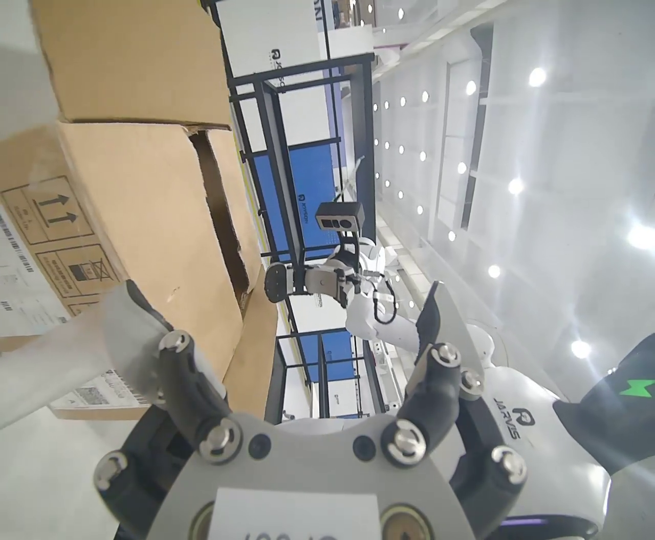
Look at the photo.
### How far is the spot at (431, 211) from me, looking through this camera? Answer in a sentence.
Seen from the camera, the spot at (431, 211) lies at a depth of 5.493m.

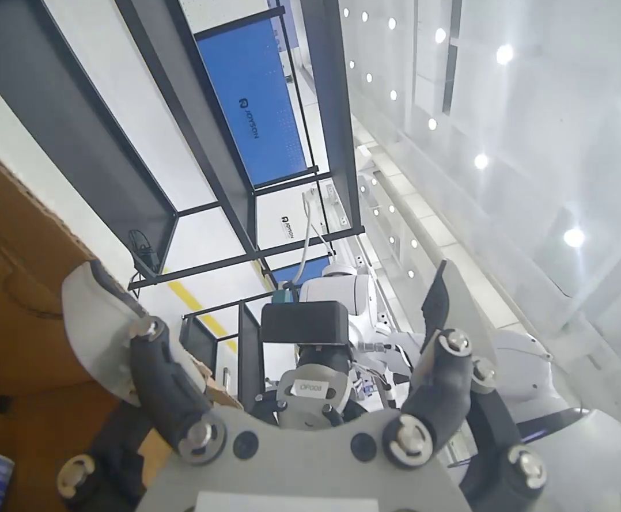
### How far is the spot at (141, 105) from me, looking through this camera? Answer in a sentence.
Seen from the camera, the spot at (141, 105) lies at a depth of 2.145m.

